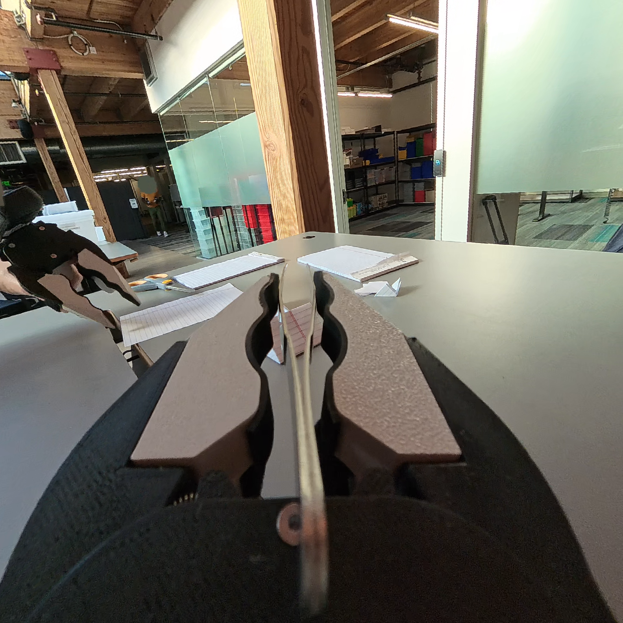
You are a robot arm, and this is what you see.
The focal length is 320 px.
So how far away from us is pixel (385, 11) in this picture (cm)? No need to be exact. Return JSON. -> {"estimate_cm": 457}
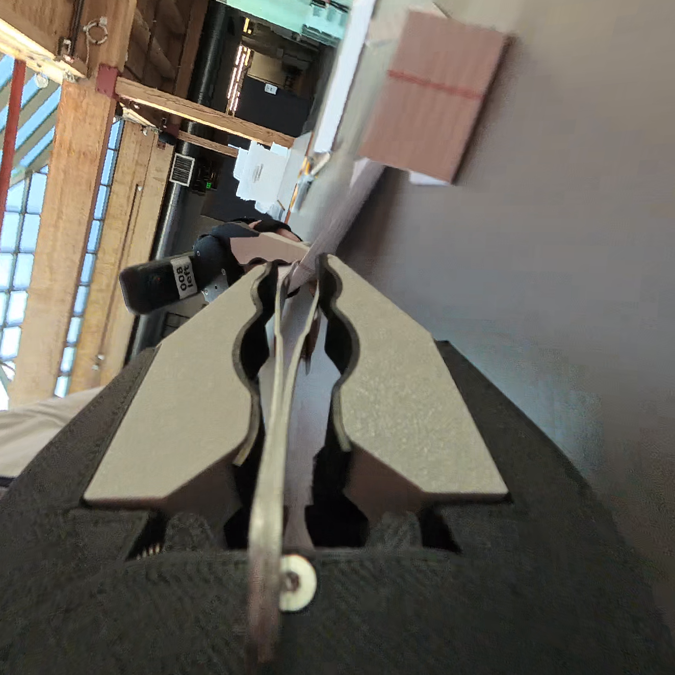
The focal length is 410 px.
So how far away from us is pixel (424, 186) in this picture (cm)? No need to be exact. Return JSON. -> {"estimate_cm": 22}
